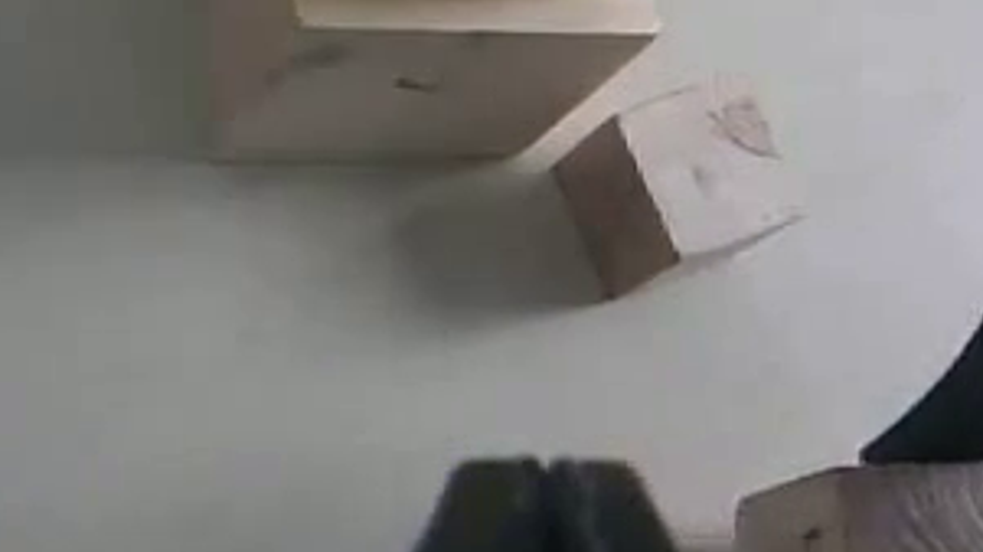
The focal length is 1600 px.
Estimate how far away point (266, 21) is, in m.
0.329
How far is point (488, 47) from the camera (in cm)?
33.4
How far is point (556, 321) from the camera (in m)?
0.399
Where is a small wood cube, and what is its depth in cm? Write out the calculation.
Pixel: (674, 184)
Endpoints: (579, 224), (771, 141)
Size in pixels = sqrt((771 - 579)**2 + (224 - 141)**2) = 209 px
True size ~ 5.2 cm
Depth = focal length * true size / size in pixels = 1600 * 5.2 / 209 = 39.8 cm
